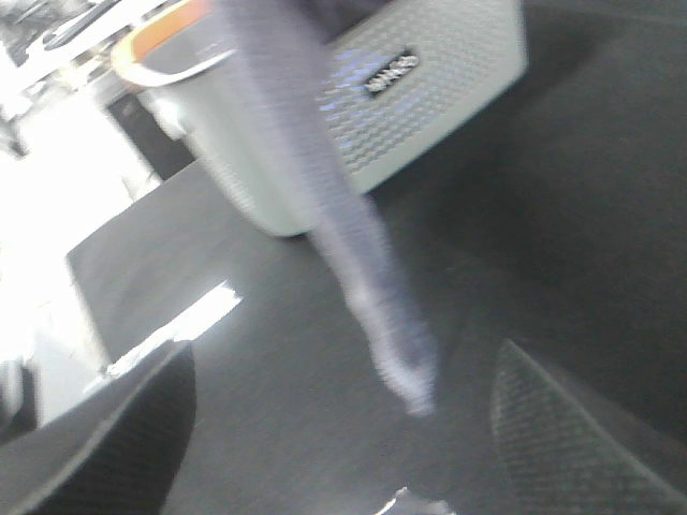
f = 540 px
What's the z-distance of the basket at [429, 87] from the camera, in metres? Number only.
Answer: 0.473
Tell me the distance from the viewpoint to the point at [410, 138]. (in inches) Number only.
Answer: 19.3
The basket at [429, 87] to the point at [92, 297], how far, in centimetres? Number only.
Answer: 41.0
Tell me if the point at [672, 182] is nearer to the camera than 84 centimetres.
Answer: Yes.
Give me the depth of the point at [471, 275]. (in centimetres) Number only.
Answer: 38.3
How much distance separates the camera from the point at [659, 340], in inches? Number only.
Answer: 11.5
